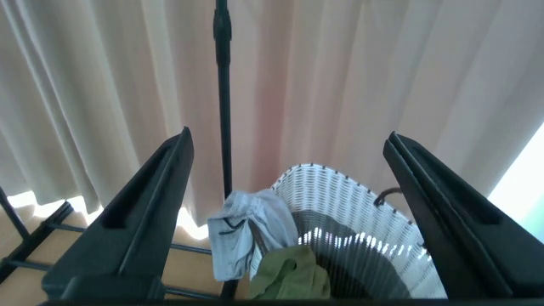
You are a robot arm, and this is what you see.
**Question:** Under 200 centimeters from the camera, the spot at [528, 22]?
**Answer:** Yes

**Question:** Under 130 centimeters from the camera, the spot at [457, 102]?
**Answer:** Yes

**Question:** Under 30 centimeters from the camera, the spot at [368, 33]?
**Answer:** No

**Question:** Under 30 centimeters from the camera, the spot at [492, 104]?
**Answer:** No

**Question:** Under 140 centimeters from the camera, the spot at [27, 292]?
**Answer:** Yes

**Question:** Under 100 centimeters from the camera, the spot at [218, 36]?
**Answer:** Yes

